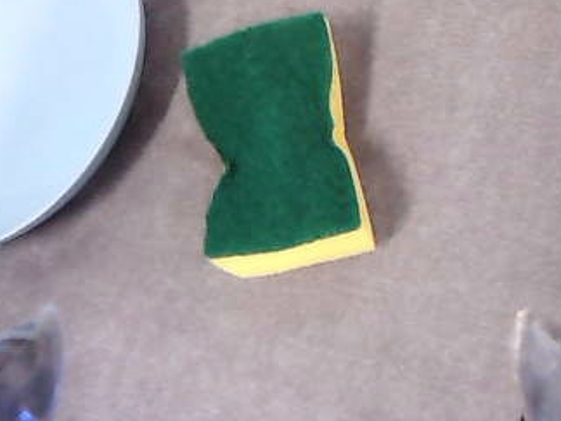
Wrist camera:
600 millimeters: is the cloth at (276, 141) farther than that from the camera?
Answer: No
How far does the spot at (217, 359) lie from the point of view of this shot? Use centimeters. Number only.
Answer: 34.2
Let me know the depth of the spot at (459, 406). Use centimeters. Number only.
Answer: 30.1
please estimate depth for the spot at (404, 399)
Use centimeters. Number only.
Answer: 30.9
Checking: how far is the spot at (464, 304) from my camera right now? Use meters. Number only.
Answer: 0.309
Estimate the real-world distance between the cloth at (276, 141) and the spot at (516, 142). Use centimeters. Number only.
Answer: 9.8
